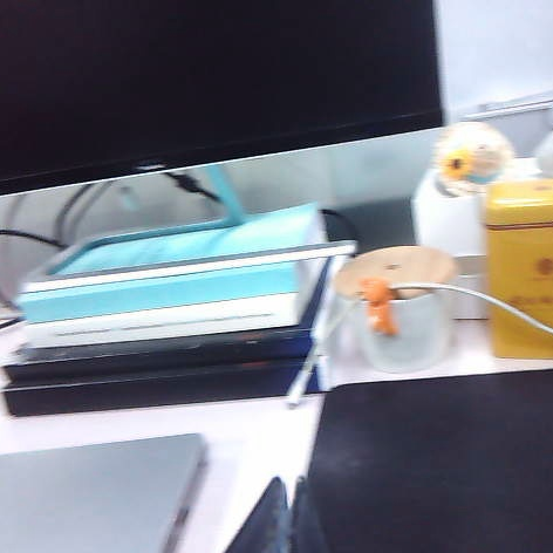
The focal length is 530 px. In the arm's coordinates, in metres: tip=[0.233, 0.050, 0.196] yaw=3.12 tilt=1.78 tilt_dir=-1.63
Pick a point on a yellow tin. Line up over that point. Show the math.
Yellow tin: at (546, 264)
Going straight down, the gripper lands: below the image
Gap right in the image ≈ 0.145 m
Gap up in the image ≈ 0.301 m
Image right, in the arm's axes = (cos(yaw), sin(yaw)) = (cos(3.12), sin(3.12)) = (-1.000, 0.022)
Image up, in the arm's axes = (-sin(yaw), cos(yaw)) = (-0.022, -1.000)
Move = gap right * image right + gap up * image up = 0.145 * (-1.000, 0.022) + 0.301 * (-0.022, -1.000) = (-0.152, -0.298) m
Target = tip + move = (0.233, 0.050) + (-0.152, -0.298) = (0.081, -0.248) m
Distance to move = sqrt((-0.152)^2 + (-0.298)^2) = 0.335 m
Lined up before the move (within 0.02 m)? 0.335 >= 0.02, so no
